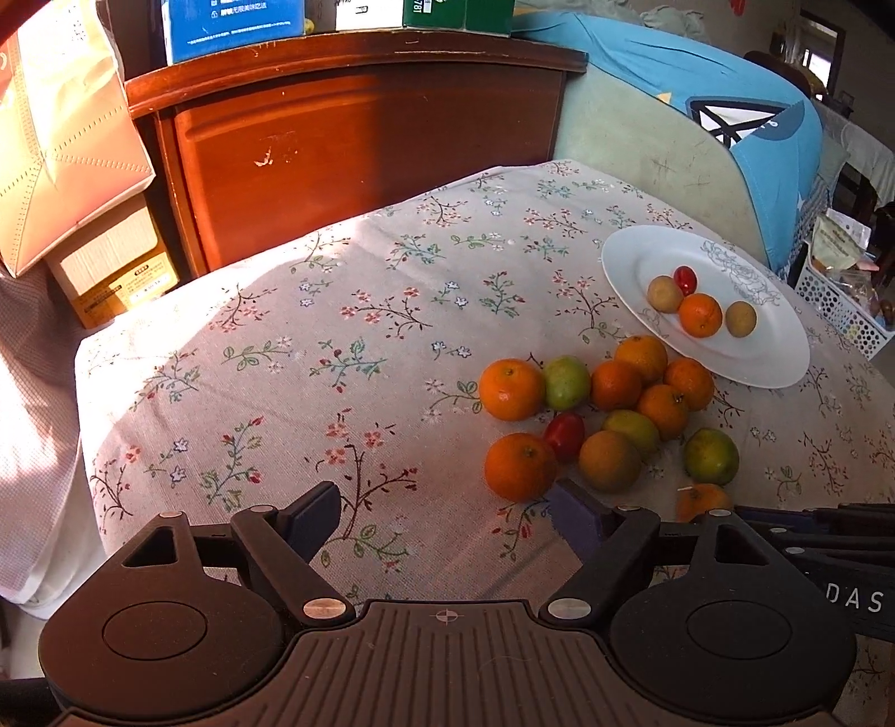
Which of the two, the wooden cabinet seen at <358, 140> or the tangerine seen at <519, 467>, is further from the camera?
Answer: the wooden cabinet
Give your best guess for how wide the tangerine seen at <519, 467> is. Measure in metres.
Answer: 0.03m
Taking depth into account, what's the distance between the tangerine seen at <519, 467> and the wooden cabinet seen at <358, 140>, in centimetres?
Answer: 30cm
